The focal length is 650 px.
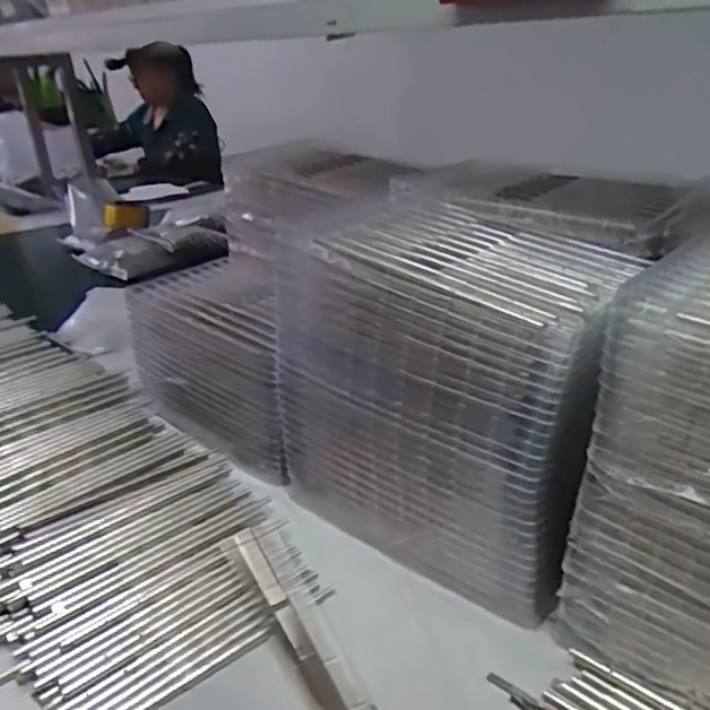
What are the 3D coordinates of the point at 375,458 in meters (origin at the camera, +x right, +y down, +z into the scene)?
(0.019, 0.094, 0.591)

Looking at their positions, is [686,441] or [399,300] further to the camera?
[399,300]

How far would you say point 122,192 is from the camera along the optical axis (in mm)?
2229

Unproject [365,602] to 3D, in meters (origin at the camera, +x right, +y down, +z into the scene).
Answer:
(0.010, 0.224, 0.588)

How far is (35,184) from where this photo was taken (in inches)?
75.87

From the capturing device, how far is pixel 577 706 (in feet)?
1.490

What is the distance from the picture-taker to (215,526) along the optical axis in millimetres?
626

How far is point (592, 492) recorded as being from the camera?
44.3 centimetres

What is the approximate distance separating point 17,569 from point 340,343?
1.128ft

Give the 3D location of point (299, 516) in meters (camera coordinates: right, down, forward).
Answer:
(-0.058, 0.167, 0.673)

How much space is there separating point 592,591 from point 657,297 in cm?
21.6

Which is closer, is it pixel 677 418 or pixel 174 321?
pixel 677 418

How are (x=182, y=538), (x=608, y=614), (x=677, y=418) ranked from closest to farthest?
(x=677, y=418) < (x=608, y=614) < (x=182, y=538)

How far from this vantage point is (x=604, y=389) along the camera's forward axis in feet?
1.390

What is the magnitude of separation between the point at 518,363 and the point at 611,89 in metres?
0.531

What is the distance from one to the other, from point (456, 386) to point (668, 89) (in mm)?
571

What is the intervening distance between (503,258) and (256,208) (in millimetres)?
425

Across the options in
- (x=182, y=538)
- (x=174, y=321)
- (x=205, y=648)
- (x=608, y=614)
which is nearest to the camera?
(x=608, y=614)

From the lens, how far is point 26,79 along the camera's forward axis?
2.343 meters

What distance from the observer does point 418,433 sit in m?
0.535

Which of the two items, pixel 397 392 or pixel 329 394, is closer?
pixel 397 392

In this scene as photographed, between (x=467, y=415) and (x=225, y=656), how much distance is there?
0.267 m

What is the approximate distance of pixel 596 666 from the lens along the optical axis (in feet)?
1.558
